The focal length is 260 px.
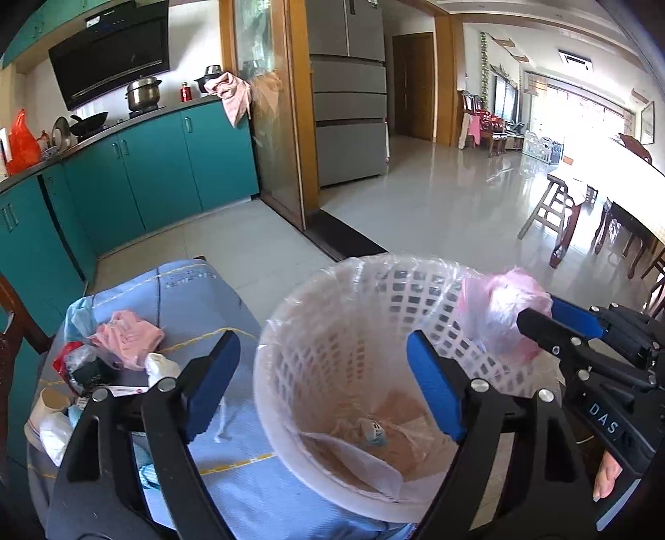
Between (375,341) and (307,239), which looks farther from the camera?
(307,239)

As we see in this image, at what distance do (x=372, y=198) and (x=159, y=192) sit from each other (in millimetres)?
1421

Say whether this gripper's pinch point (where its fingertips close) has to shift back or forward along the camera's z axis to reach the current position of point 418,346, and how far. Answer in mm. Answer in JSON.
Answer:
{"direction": "back", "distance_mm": 31}

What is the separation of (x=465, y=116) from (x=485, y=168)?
119.8cm

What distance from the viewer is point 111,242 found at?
4.128 ft

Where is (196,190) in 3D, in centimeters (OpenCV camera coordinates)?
(-81.5, -50.3, 146.5)

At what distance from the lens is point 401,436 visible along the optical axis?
32.9 cm

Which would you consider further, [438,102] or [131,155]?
[438,102]

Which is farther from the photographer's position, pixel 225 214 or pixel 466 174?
pixel 466 174

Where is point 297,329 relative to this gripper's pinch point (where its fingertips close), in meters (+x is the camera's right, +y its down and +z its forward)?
(-0.024, 0.025, 0.112)

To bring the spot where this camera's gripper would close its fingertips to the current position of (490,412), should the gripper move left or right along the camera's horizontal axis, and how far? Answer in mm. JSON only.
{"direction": "right", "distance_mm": 51}

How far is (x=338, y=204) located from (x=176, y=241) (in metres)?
1.047

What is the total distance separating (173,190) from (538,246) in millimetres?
2376

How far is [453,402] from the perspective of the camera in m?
0.066

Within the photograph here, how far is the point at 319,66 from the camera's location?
1.272 meters

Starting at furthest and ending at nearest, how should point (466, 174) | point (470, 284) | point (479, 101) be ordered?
point (479, 101)
point (466, 174)
point (470, 284)

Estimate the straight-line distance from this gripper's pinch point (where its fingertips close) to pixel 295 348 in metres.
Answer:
0.122

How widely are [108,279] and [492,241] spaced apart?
7.423ft

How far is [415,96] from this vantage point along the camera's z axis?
3.555 m

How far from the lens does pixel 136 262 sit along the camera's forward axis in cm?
120.7

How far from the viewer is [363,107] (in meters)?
1.596

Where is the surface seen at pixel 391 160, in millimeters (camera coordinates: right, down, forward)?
(761, -1185, 2577)

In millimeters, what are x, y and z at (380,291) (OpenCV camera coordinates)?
(72, 29, 309)

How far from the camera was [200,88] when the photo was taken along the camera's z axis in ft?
4.574

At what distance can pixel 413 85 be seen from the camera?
3.451m

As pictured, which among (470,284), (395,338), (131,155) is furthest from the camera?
(131,155)

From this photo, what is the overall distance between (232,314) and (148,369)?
0.143m
